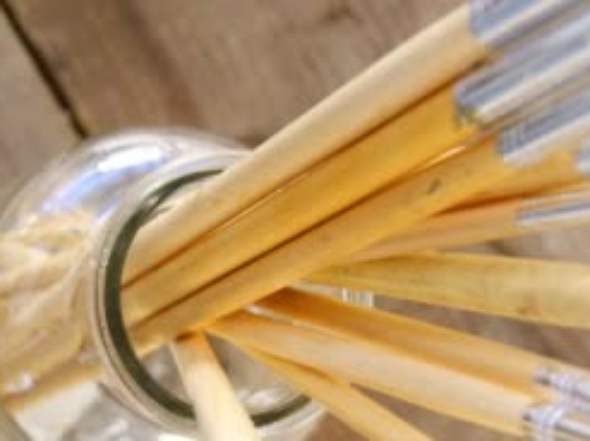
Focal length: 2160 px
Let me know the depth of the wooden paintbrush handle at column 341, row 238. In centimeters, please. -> Around 46.9 centimeters.
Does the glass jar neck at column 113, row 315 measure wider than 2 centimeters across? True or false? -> True.
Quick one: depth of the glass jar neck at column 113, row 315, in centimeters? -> Around 51.1 centimeters.
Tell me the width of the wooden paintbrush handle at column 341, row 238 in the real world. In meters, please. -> Around 0.008 meters.
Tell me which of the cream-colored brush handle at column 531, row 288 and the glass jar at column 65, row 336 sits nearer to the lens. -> The cream-colored brush handle.
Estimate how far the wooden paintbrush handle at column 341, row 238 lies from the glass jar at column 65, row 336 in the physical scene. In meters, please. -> Around 0.100 meters.
